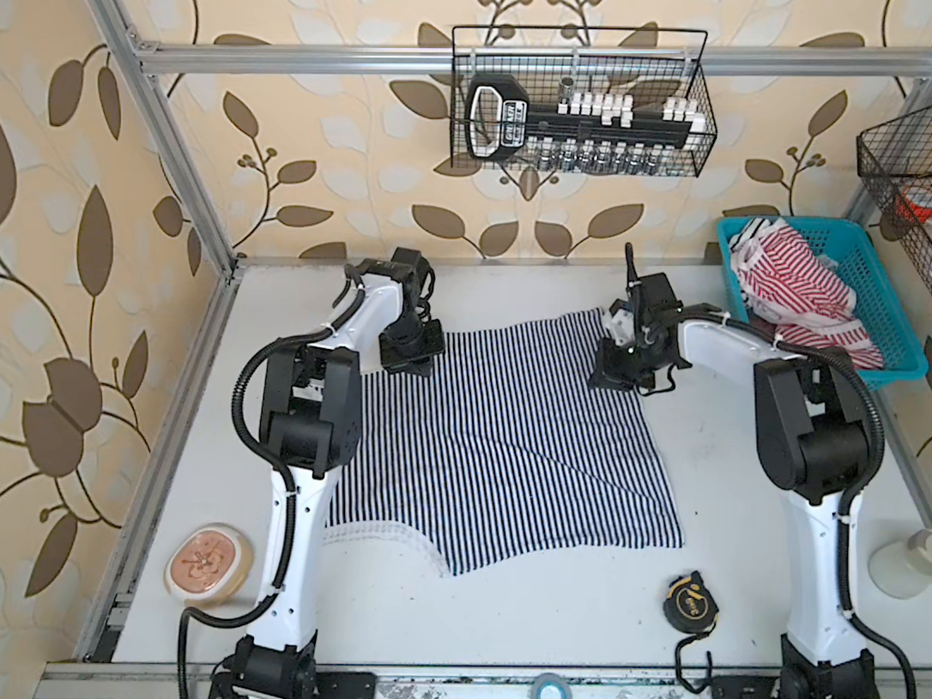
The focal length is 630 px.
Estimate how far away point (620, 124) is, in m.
0.837
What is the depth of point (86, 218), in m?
0.851
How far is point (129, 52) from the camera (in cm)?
90.8
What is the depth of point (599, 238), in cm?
120.8
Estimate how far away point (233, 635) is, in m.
0.667
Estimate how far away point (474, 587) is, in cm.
85.1
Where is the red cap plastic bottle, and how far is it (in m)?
(913, 201), 0.895 m
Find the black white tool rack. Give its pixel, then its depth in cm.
(577, 133), 85.8 cm
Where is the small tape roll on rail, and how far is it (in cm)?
(553, 697), 76.5 cm
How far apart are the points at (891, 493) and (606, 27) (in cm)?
81.4
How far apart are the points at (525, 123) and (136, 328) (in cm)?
67.8
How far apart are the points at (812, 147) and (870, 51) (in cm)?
17.2
